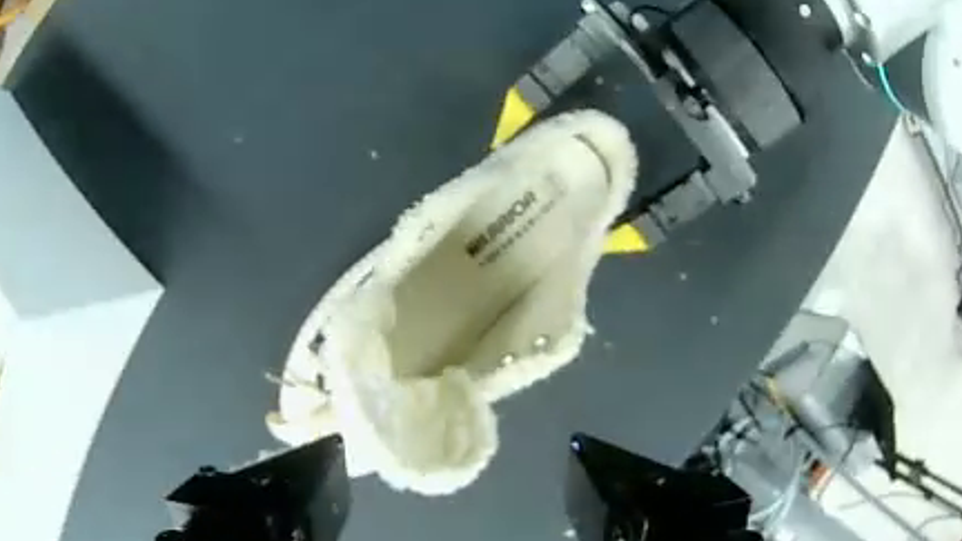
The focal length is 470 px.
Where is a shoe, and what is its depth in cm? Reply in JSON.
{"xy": [479, 286], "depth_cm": 28.0}
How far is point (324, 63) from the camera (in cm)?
27.7
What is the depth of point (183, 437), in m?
0.29
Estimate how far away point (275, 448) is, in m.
0.30
